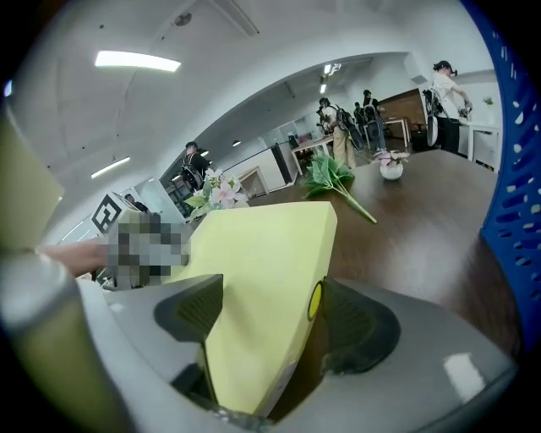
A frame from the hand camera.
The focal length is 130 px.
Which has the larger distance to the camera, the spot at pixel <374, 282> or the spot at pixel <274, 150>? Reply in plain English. The spot at pixel <274, 150> is the farther one.
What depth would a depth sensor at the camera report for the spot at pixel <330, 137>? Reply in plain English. 7.2 ft from the camera.
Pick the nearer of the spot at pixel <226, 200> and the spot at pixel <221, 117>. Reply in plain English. Closer: the spot at pixel <226, 200>
